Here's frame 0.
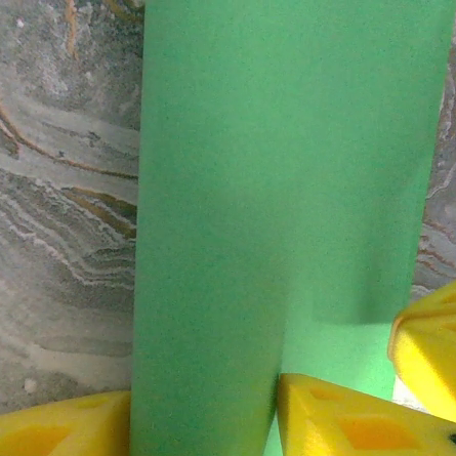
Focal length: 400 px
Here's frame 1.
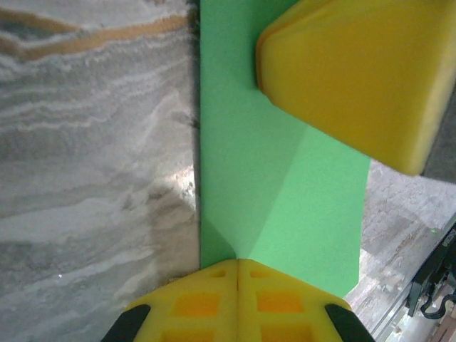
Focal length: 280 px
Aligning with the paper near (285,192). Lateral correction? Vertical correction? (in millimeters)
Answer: right: 18 millimetres, up: 22 millimetres
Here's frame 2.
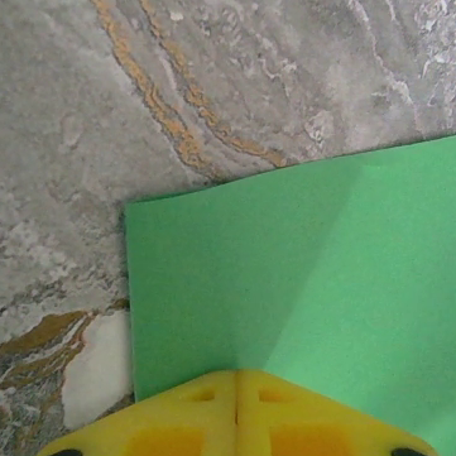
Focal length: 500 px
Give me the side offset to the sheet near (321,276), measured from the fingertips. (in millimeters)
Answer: right: 18 millimetres
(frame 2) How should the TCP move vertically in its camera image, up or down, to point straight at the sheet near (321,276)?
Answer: up
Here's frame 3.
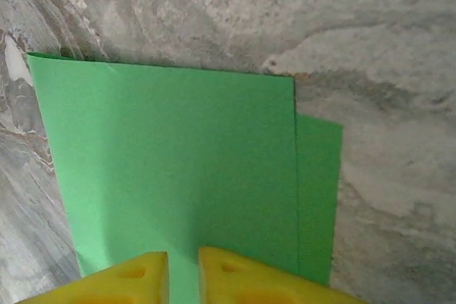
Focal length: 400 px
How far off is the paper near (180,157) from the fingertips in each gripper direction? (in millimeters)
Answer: left: 1 millimetre, up: 27 millimetres, forward: 6 millimetres
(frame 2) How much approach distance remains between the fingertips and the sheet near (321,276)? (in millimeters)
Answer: 17 millimetres
